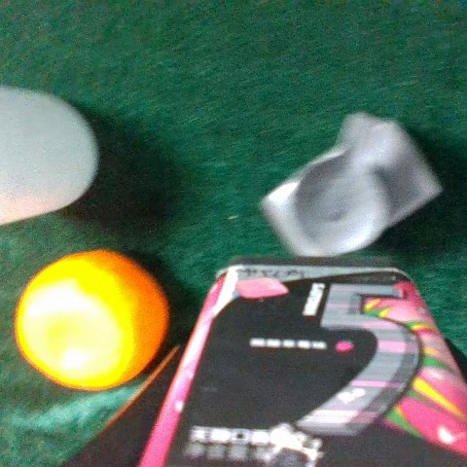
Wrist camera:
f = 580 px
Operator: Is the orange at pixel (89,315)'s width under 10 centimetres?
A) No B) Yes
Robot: B
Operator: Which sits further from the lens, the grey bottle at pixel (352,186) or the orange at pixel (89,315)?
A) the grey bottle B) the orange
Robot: B
